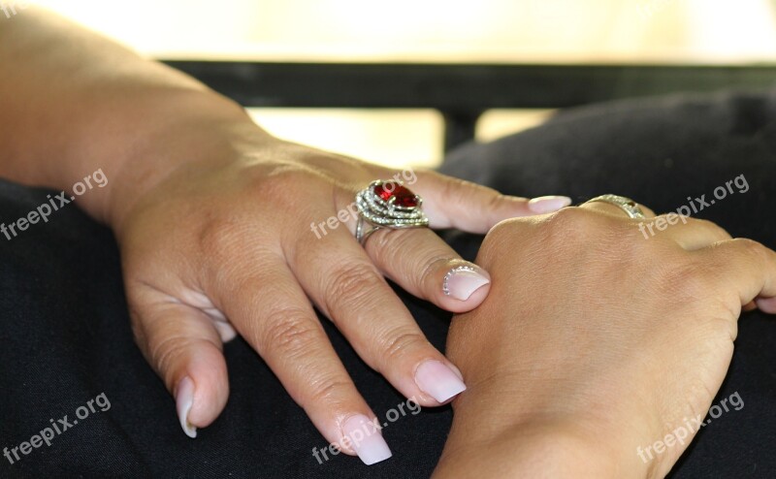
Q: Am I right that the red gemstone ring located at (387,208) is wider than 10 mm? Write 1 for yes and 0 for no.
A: 1
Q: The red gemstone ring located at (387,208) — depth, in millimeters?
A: I'd estimate 452 mm.
